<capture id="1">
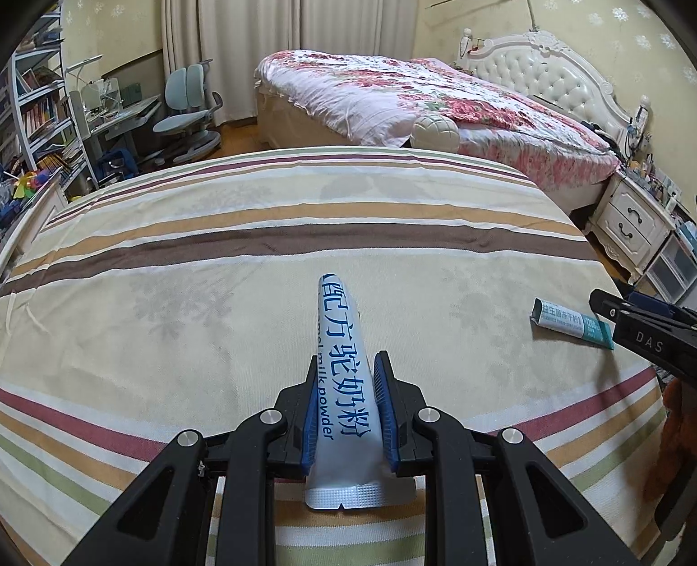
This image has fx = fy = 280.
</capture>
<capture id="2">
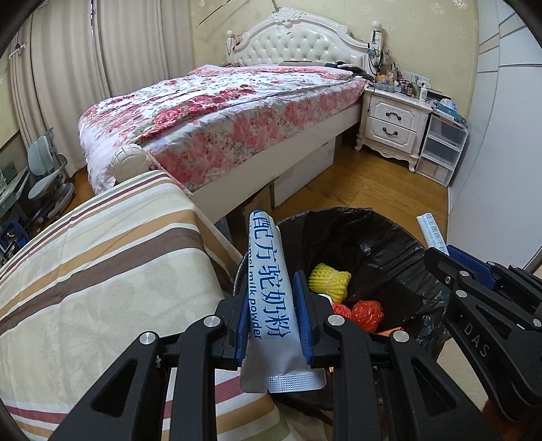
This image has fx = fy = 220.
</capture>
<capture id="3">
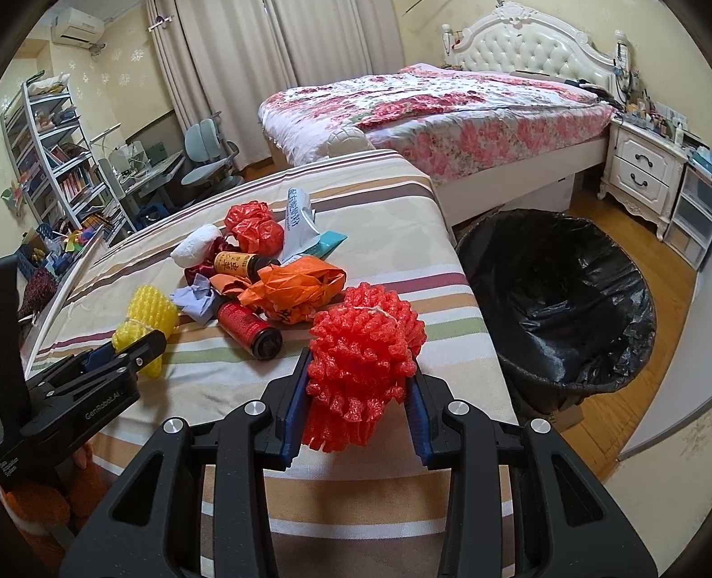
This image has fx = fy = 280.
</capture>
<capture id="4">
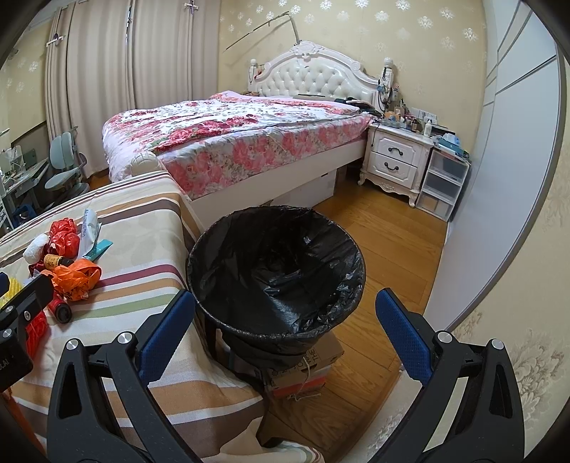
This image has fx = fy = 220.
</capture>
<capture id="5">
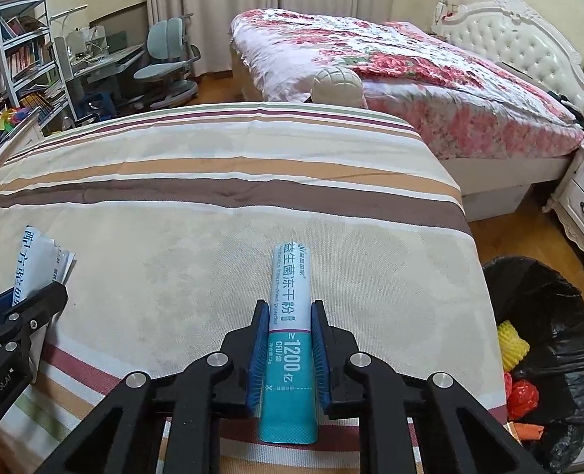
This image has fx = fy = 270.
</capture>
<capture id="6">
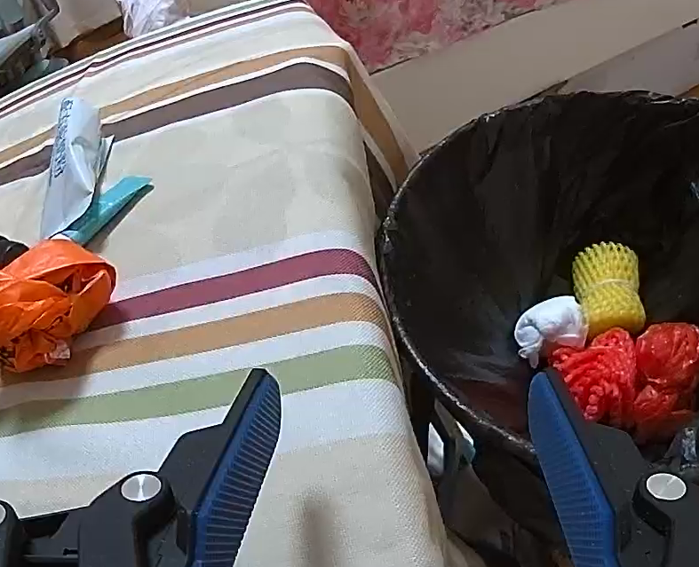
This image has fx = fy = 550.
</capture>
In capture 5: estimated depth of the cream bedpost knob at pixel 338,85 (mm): 378
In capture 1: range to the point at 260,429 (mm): 67
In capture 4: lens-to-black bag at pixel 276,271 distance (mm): 452
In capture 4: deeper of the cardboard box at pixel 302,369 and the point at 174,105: point at 174,105
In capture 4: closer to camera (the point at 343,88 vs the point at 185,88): point at 343,88
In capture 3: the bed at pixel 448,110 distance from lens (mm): 628
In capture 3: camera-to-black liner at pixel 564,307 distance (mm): 316
